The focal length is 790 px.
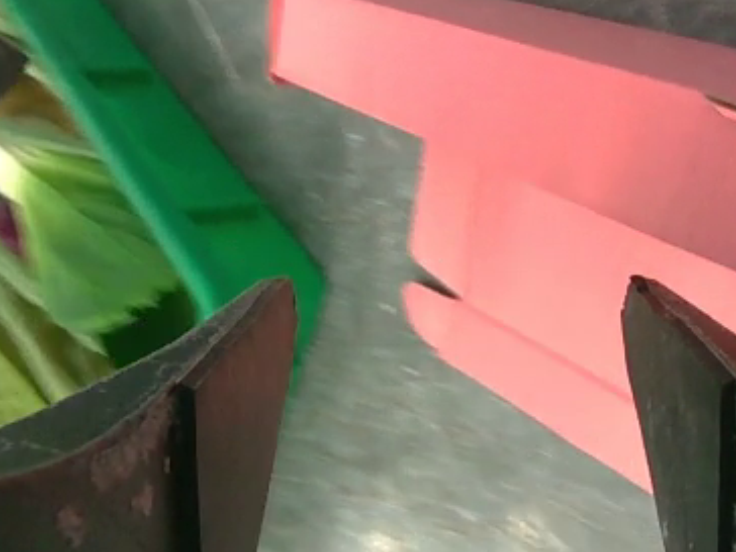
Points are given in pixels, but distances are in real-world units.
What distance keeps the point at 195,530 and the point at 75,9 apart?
436 mm

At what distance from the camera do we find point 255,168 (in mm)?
381

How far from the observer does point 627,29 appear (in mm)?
195

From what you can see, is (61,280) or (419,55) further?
(61,280)

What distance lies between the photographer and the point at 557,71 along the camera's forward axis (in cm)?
13.0

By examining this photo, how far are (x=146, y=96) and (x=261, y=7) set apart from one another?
0.310 feet

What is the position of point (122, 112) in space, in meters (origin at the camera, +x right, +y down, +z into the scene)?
(-0.118, -0.080, 0.393)

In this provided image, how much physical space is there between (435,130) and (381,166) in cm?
15.0

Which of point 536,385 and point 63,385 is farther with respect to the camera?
point 63,385

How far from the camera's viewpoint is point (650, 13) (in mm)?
202

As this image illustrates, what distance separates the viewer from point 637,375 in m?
0.14

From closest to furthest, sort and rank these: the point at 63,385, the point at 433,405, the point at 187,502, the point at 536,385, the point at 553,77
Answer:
the point at 187,502 < the point at 553,77 < the point at 536,385 < the point at 433,405 < the point at 63,385

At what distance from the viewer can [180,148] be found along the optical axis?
0.39 m

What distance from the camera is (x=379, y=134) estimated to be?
0.30m

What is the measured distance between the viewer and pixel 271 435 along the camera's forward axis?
0.14 metres

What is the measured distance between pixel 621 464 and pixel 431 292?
0.302 feet

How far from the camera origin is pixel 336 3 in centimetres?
17.8

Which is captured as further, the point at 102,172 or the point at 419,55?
the point at 102,172

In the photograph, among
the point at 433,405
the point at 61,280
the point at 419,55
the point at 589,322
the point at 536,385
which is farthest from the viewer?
the point at 61,280

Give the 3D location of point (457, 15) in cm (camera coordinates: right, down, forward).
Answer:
(2.0, -5.7, 16.8)

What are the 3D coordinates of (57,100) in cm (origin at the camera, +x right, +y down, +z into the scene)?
(-15.9, -9.2, 42.3)

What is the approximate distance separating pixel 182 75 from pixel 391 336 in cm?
19.9

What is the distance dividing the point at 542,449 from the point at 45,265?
248mm
